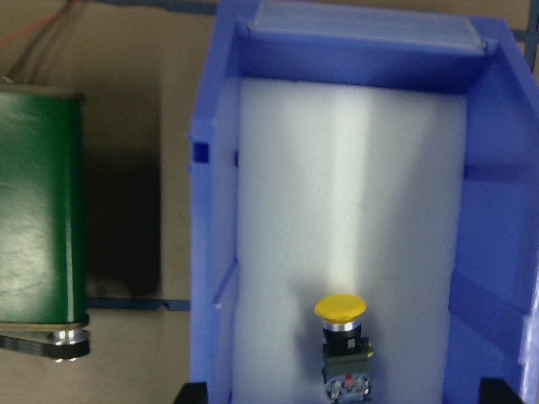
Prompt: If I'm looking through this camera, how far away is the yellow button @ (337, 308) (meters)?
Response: 0.338 m

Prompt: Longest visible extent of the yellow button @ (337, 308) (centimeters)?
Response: 3.9 cm

